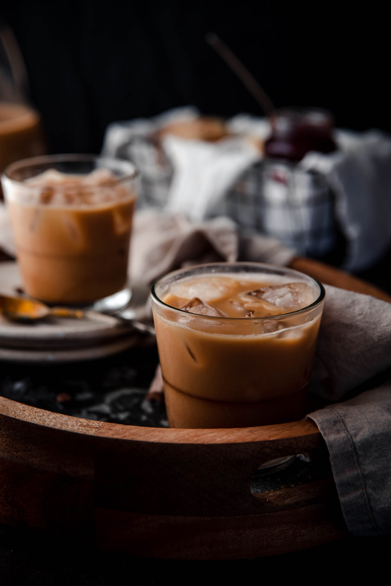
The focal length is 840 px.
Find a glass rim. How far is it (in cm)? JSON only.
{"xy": [235, 318], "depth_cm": 38.9}
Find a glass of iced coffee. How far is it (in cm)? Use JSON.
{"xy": [236, 343], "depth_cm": 39.4}
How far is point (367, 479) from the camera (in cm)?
38.4
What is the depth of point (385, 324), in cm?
43.9
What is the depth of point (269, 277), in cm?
46.8
